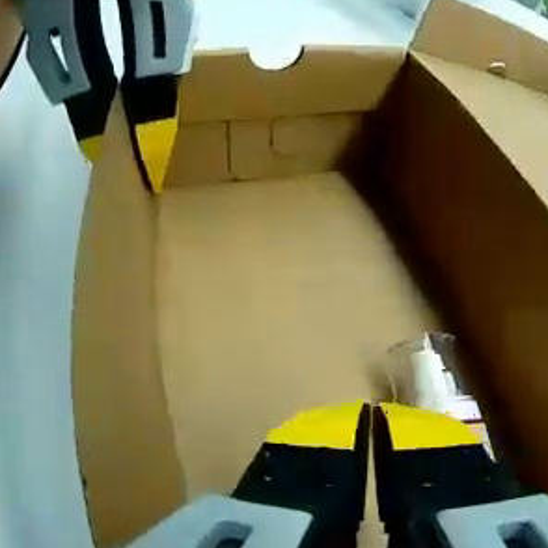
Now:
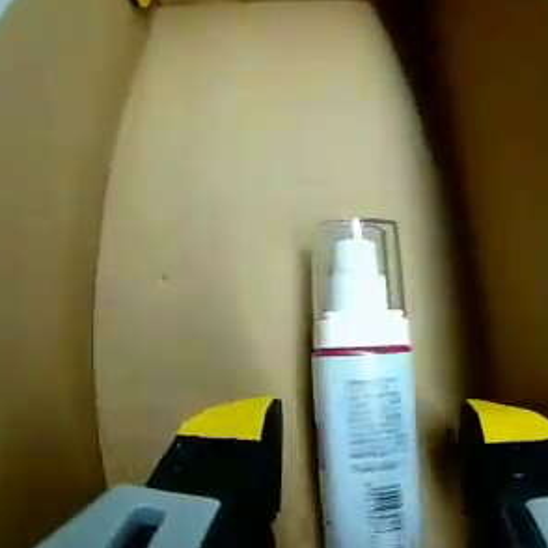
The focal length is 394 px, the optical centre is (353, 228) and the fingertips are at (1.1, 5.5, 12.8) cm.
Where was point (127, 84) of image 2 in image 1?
[154, 264]
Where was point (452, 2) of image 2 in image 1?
[413, 165]
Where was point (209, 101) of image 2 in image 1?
[232, 276]
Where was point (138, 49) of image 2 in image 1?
[155, 231]
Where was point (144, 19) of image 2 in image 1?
[154, 203]
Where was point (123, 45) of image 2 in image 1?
[148, 229]
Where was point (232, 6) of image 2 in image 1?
[225, 186]
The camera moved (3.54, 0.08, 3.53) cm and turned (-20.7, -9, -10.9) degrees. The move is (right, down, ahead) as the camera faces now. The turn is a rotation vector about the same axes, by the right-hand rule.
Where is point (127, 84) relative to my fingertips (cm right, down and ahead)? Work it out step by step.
Same point in image 1: (154, 264)
Lens distortion: too large to triangulate
Depth by eye ≈ 14.8 cm
Right of the camera ≈ -10.2 cm
Down from the camera ≈ -6.5 cm
From the fingertips = (right, down, depth) - fingertips = (-10.2, -6.5, 14.8) - (1.1, 5.5, 12.8) = (-11.3, -12.0, 2.0) cm
Would the fingertips close on that exact spot? no
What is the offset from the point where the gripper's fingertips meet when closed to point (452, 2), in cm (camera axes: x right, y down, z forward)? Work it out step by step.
Same point in image 1: (413, 165)
Lens distortion: too large to triangulate
Depth by eye ≈ 15.1 cm
Right of the camera ≈ 4.4 cm
Down from the camera ≈ -10.1 cm
From the fingertips = (right, down, depth) - fingertips = (4.4, -10.1, 15.1) - (1.1, 5.5, 12.8) = (3.3, -15.6, 2.3) cm
Would the fingertips close on that exact spot? no
